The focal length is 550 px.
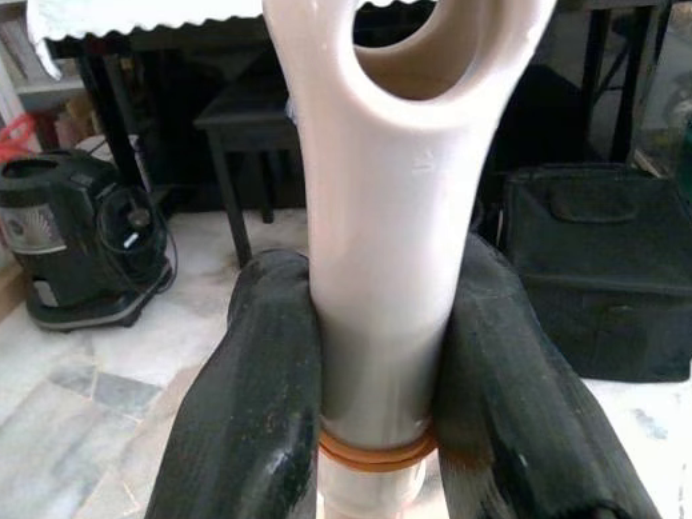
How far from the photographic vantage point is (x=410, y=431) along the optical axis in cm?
8.8

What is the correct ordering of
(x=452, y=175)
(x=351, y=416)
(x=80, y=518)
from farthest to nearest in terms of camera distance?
1. (x=80, y=518)
2. (x=351, y=416)
3. (x=452, y=175)

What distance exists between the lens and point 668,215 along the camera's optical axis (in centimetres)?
107.4

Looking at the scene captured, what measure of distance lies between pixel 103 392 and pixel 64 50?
0.786 metres

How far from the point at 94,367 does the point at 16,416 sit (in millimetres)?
169

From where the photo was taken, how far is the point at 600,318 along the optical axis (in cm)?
96.1

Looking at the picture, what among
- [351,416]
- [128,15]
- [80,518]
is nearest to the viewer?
[351,416]

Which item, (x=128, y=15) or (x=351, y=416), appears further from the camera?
(x=128, y=15)

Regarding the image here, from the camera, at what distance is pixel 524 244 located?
41.06 inches

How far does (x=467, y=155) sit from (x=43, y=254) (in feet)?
4.366

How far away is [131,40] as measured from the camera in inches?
47.24

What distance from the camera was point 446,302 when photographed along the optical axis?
0.075 meters

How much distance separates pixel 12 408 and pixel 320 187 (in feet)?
4.224

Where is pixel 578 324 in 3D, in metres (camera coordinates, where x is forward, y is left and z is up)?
(0.982, -0.412, -0.115)

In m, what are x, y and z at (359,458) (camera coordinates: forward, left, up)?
(0.088, -0.002, -0.032)

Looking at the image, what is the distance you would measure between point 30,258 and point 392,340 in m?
1.344

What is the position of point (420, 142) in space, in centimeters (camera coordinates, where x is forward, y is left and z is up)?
(6.0, -0.8, 1.3)

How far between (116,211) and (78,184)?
9.9 centimetres

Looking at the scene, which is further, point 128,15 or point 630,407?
point 128,15

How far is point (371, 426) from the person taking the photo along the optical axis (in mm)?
85

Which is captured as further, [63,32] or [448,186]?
[63,32]

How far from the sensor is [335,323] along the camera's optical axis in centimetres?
7.6

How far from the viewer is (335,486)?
9.8 centimetres
